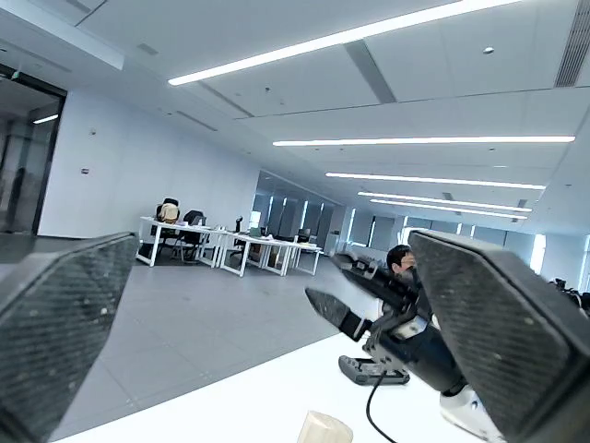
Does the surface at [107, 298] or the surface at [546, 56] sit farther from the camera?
the surface at [546, 56]
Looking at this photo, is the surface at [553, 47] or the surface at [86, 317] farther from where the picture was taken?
the surface at [553, 47]
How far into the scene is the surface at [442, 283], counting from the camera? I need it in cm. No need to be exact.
approx. 8 cm
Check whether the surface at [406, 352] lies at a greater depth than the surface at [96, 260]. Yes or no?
yes
